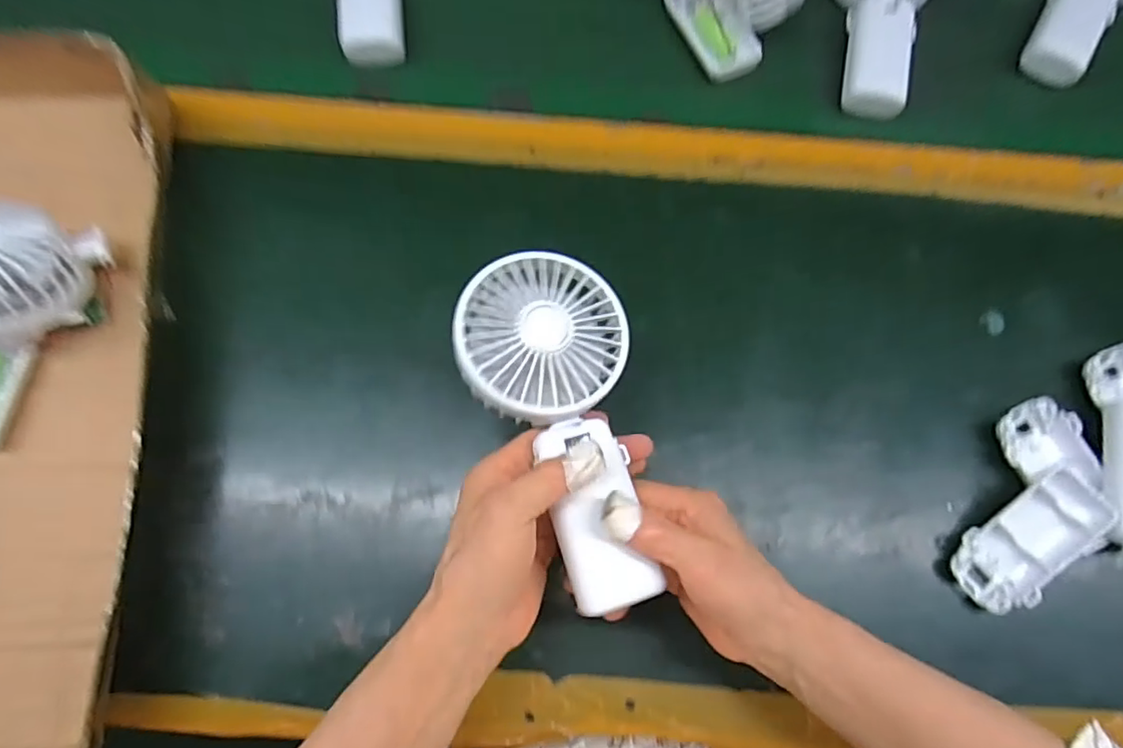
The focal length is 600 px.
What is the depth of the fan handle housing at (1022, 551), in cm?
37.0
